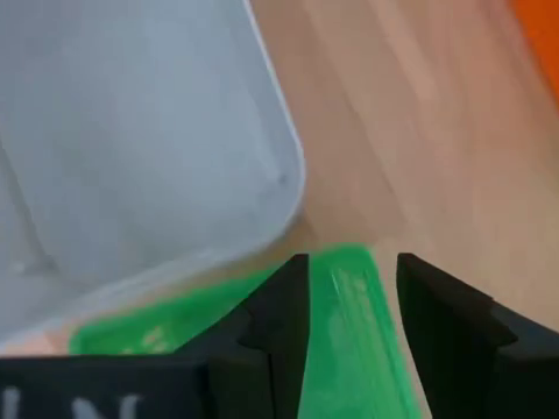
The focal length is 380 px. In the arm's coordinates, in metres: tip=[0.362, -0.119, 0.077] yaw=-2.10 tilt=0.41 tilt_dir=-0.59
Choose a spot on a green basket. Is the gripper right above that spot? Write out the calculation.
Green basket: at (358, 382)
Going straight down, the gripper lands at: (339, 254)
Error right in the picture ≈ 0.010 m
Error up in the picture ≈ -0.064 m
Picture right, in the arm's axes = (cos(yaw), sin(yaw)) = (cos(-2.10), sin(-2.10)) = (-0.505, -0.863)
Picture up, in the arm's axes = (-sin(yaw), cos(yaw)) = (0.863, -0.505)
Move = error right * picture right + error up * picture up = 0.010 * (-0.505, -0.863) + (-0.064) * (0.863, -0.505) = (-0.060, 0.024) m
New position = tip + move = (0.362, -0.119) + (-0.060, 0.024) = (0.302, -0.095) m
Length of the move = sqrt((-0.060)^2 + 0.024^2) = 0.065 m
Lined up (within 0.02 m)? 0.065 >= 0.02, so no
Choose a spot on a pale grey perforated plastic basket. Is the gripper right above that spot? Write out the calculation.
Pale grey perforated plastic basket: at (127, 162)
Going straight down, the gripper lands at: (339, 254)
Error right in the picture ≈ -0.105 m
Error up in the picture ≈ 0.045 m
Picture right, in the arm's axes = (cos(yaw), sin(yaw)) = (cos(-2.10), sin(-2.10)) = (-0.505, -0.863)
Picture up, in the arm's axes = (-sin(yaw), cos(yaw)) = (0.863, -0.505)
Move = error right * picture right + error up * picture up = -0.105 * (-0.505, -0.863) + 0.045 * (0.863, -0.505) = (0.092, 0.068) m
New position = tip + move = (0.362, -0.119) + (0.092, 0.068) = (0.454, -0.051) m
Length of the move = sqrt(0.092^2 + 0.068^2) = 0.114 m
Lined up (within 0.02 m)? 0.114 >= 0.02, so no
